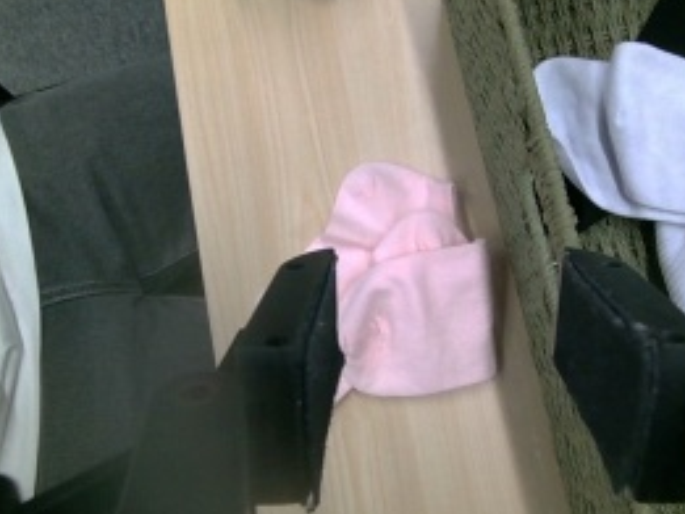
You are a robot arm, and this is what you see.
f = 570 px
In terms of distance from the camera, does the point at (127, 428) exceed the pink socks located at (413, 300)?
Yes.

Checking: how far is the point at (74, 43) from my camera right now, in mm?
Approximately 1118 millimeters.

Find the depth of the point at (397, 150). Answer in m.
Approximately 0.349 meters.

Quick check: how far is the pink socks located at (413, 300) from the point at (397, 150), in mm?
Approximately 97 millimeters.

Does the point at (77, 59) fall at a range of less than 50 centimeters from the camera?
No.

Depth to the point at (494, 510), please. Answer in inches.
Approximately 12.4 inches.

